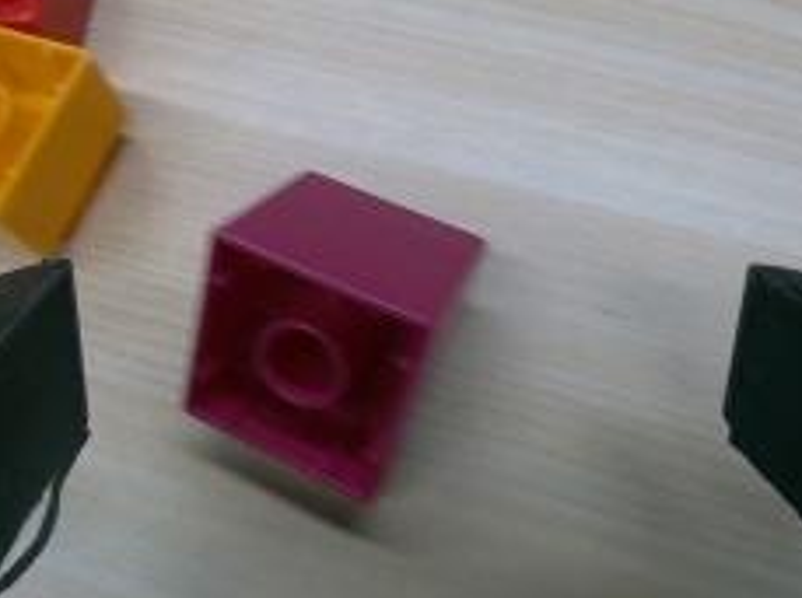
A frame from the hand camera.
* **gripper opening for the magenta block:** 3.1 centimeters.
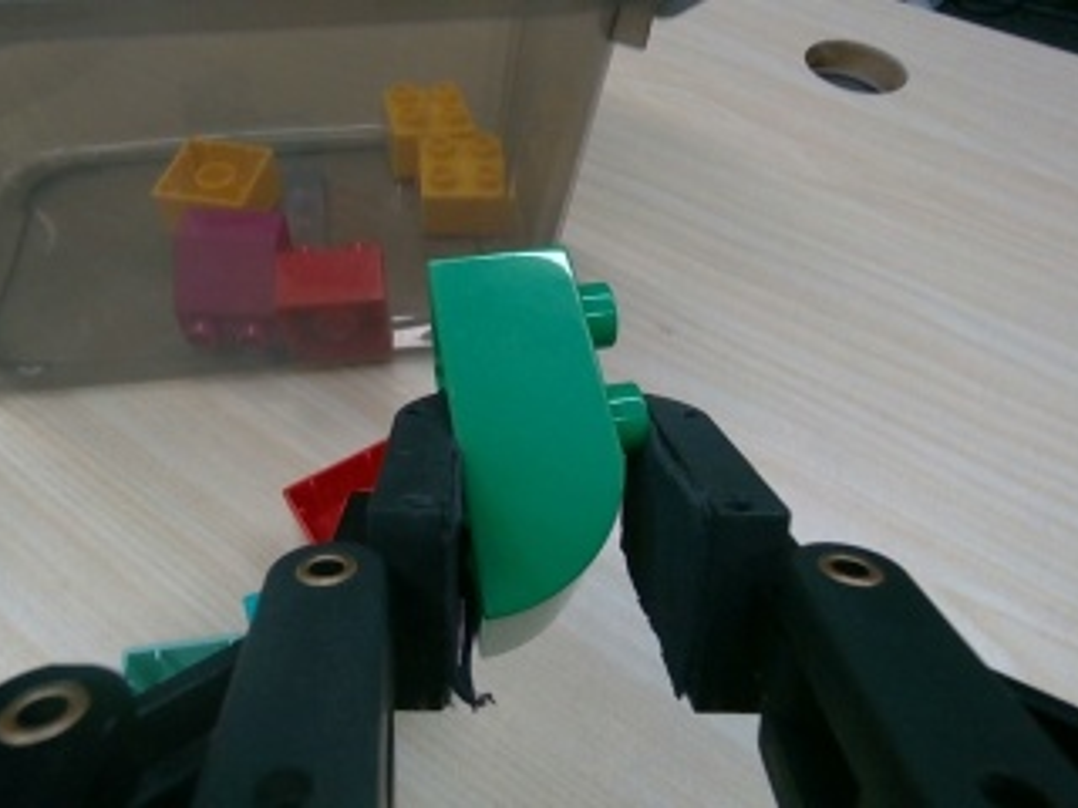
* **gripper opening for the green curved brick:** 2.2 centimeters.
